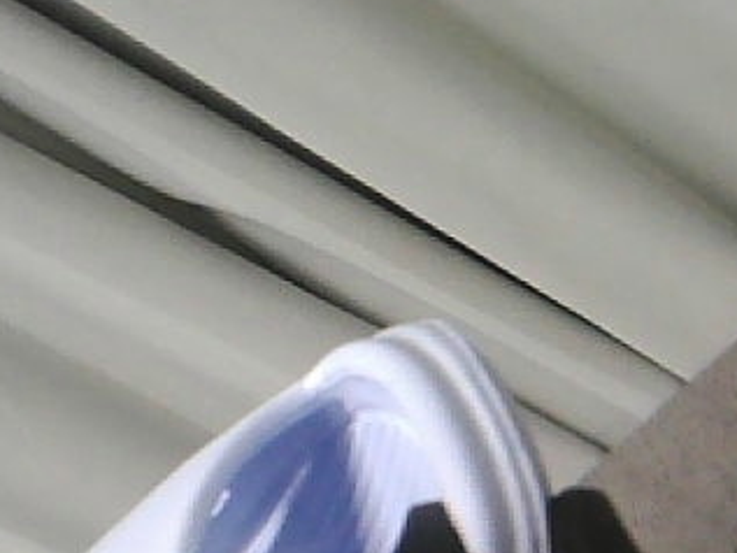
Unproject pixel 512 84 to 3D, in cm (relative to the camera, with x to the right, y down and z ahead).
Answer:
(7.7, -10.3, 60.4)

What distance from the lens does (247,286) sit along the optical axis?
70.4cm

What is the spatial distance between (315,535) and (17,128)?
578 millimetres

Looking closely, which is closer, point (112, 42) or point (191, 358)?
point (112, 42)

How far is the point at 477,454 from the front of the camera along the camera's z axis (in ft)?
0.360

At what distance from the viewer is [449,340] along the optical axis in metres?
0.128

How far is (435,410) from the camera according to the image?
0.117 m

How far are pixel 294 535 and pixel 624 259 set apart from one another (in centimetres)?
48.0

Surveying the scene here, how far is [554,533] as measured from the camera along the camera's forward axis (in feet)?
0.334

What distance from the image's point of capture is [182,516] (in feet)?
0.569

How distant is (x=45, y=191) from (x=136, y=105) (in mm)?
90

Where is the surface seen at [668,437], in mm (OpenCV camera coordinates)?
(175, 95, 650)

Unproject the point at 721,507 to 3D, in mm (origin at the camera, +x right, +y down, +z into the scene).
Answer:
(179, 118, 561)

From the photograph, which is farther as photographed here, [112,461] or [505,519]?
[112,461]

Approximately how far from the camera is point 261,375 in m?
0.723

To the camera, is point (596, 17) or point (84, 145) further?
point (84, 145)

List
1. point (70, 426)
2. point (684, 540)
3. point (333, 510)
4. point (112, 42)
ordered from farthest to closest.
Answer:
1. point (70, 426)
2. point (112, 42)
3. point (684, 540)
4. point (333, 510)

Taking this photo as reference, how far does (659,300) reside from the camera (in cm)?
63.7

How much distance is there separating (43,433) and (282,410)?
2.149 ft

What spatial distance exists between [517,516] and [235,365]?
62.7 cm

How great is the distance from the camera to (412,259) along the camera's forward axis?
2.164 ft

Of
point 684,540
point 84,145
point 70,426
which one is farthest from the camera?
point 70,426

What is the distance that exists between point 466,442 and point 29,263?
2.091ft
